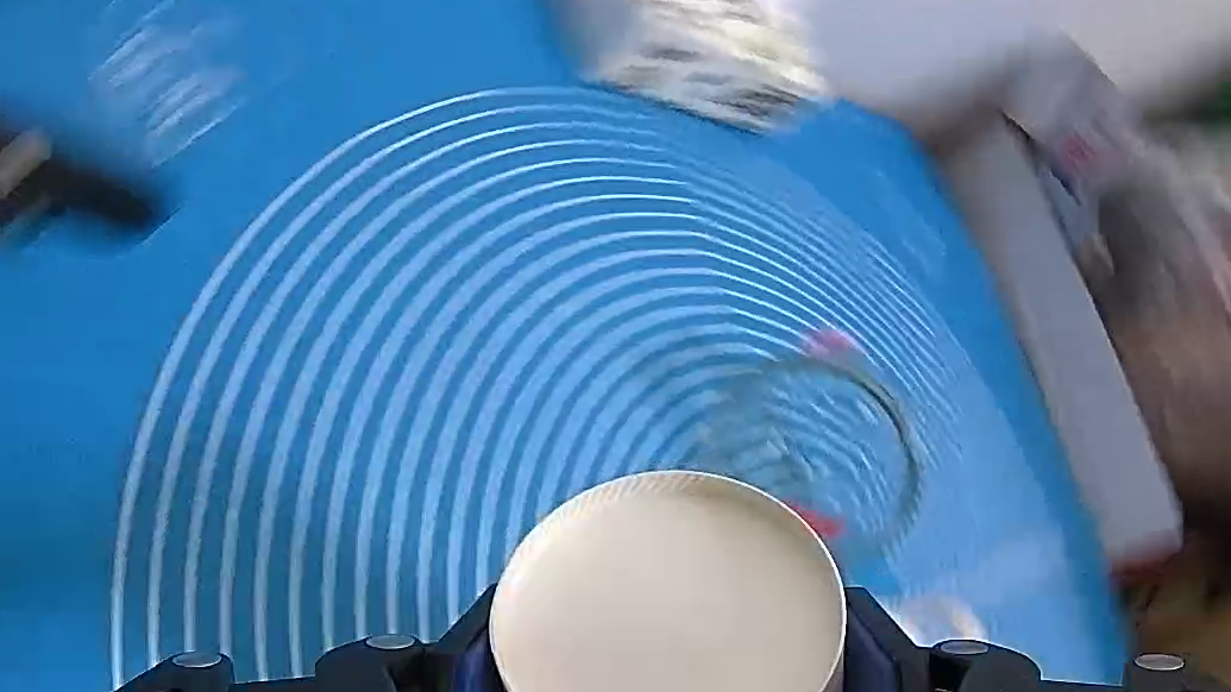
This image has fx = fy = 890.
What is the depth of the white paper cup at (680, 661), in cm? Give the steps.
True span ≈ 4.4 cm
Opposite edges: (495, 664), (844, 659)
Apparent span = sqrt((844 - 495)^2 + (664 - 659)^2) = 349 px
Depth = focal length * true span / apparent span = 890 * 4.4 / 349 = 11.2 cm
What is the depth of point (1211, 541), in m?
0.604
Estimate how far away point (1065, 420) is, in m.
0.601
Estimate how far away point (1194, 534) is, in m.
0.591
